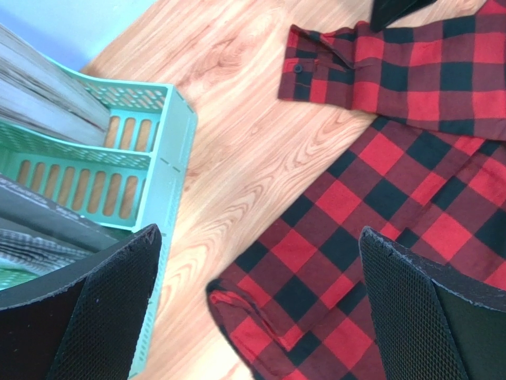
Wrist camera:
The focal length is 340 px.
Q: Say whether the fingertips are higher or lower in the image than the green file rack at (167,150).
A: Lower.
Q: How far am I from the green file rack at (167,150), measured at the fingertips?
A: 26.9 cm.
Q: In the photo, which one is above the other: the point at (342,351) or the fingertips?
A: The fingertips.
